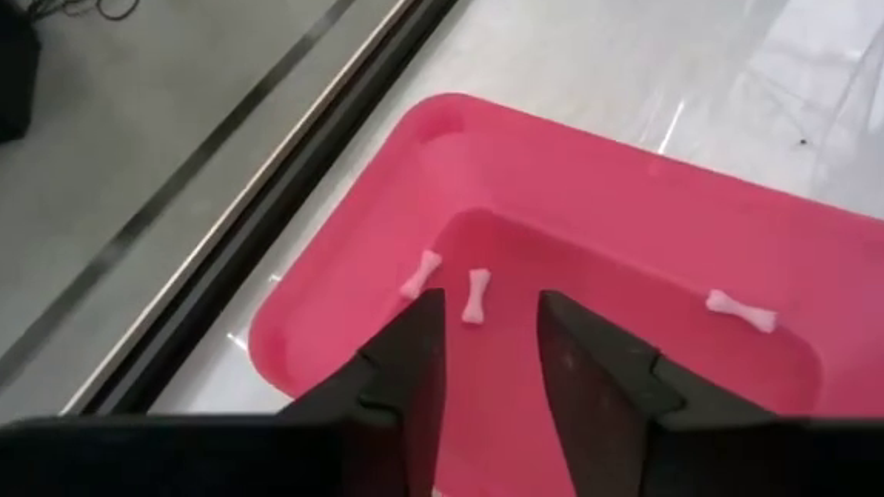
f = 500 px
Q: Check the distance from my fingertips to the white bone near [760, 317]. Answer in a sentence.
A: The gap is 5.6 inches.
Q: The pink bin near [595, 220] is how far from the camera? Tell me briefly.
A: Maybe 8.2 inches.
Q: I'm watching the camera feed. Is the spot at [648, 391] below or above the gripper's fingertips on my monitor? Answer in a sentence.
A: In the photo, the spot at [648, 391] is below the gripper's fingertips.
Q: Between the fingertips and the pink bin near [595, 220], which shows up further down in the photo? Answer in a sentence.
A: The fingertips are further down in the photo.
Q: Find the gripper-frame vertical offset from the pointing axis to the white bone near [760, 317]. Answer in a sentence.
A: The gripper should go 1.8 inches down.
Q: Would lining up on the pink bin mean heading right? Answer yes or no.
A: yes
